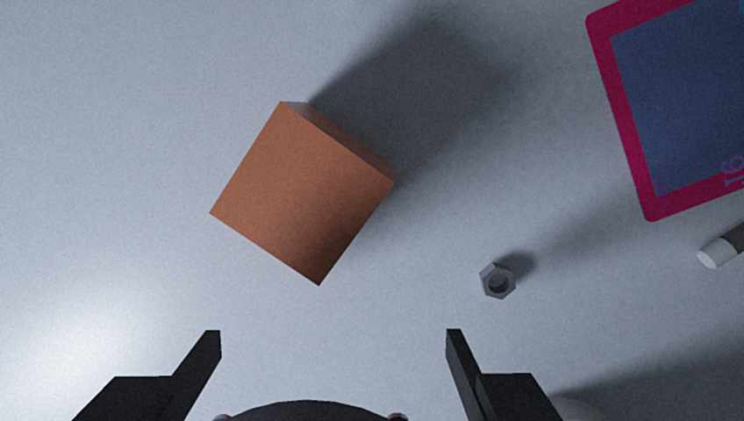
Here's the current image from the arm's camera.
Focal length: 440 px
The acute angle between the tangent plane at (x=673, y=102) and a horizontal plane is 0°.
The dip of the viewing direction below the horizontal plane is 76°.
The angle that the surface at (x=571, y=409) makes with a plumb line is 0°.
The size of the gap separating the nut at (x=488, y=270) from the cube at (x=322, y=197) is 5.6 cm.
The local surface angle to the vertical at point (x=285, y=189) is 90°.
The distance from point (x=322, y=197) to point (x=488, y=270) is 8.2 cm.
